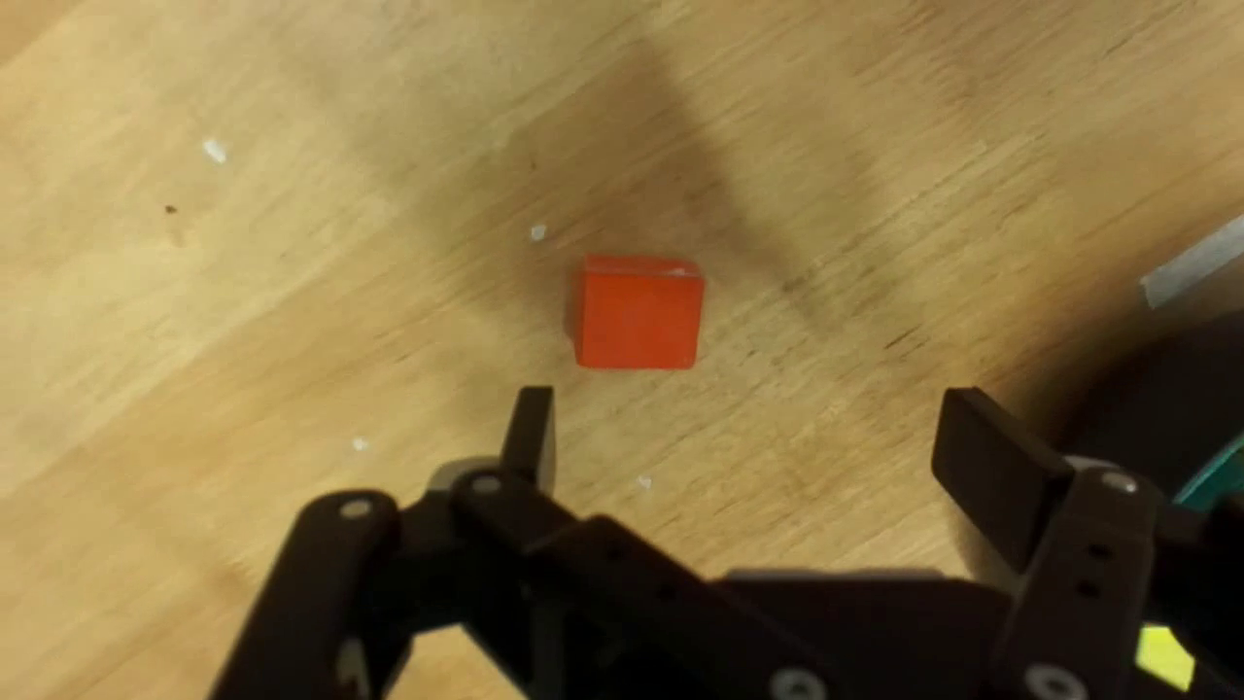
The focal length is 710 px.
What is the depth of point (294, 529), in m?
0.101
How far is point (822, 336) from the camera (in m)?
0.218
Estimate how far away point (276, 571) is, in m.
0.093
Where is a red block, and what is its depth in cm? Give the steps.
Pixel: (639, 320)
Edges: (635, 369), (638, 256)
Span in the image = √((638 − 635)² + (369 − 256)²) = 113 px
True span ≈ 3.1 cm
Distance from the camera = focal length × true span / span in the image = 710 × 3.1 / 113 = 19.5 cm
